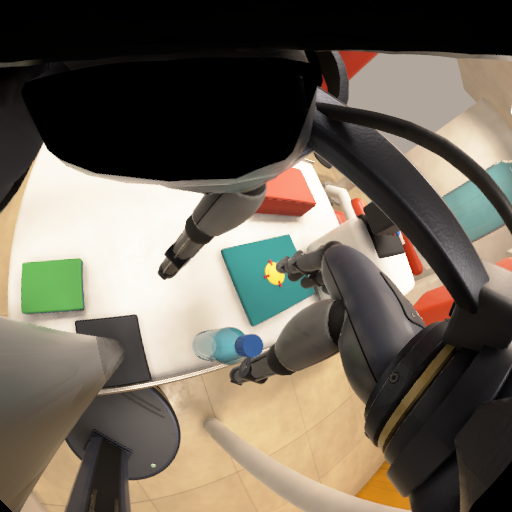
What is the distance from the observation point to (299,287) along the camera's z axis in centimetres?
52.8

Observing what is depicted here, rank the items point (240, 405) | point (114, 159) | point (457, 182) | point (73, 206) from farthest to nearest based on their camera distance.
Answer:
point (457, 182), point (240, 405), point (73, 206), point (114, 159)

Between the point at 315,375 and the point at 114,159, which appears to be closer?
the point at 114,159

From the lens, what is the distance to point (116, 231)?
355 millimetres

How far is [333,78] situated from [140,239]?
41.8cm

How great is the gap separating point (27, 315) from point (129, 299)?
213 mm

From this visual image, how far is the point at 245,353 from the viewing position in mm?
221

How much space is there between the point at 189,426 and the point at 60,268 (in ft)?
3.520

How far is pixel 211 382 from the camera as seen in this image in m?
1.019

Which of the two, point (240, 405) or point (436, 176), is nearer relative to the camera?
point (240, 405)

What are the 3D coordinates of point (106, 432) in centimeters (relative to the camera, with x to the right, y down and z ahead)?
(-58.2, 68.7, 47.4)

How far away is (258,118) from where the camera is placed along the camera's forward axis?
0.038 m

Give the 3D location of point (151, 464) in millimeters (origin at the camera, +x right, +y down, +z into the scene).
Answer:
(-428, 854, 492)

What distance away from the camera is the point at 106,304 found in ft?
0.988

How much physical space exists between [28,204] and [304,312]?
54.0 cm

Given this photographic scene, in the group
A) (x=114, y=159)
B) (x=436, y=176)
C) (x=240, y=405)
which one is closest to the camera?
(x=114, y=159)

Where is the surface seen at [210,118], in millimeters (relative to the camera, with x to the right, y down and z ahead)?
(-9, -28, 36)

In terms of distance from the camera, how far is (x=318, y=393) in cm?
132.7

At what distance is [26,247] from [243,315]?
478 millimetres

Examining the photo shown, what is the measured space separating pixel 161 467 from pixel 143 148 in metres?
1.082

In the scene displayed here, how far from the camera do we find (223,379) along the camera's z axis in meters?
1.060

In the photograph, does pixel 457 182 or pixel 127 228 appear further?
pixel 457 182

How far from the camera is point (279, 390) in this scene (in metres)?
1.195
